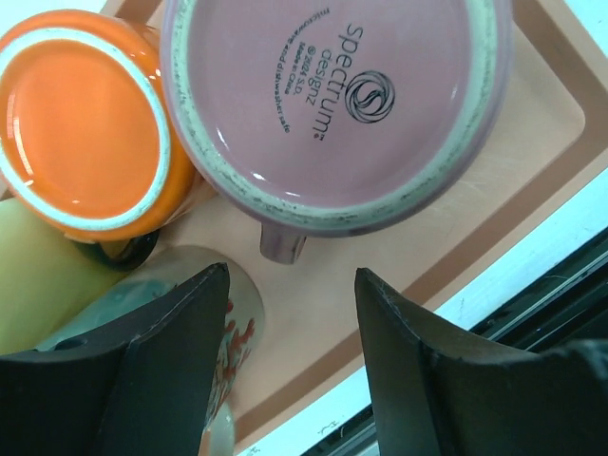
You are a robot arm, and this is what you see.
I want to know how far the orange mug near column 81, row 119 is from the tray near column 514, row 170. 20.5 centimeters
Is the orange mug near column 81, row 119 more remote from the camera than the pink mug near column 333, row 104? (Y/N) Y
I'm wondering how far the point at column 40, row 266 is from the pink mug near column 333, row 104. 15.1 centimeters
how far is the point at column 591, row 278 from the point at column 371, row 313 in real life 19.5 centimeters
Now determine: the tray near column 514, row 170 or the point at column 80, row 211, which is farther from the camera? The tray near column 514, row 170
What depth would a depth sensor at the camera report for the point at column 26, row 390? 4.8 centimeters
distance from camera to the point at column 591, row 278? 22.8 centimeters
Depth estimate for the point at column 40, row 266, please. 16.6 centimeters
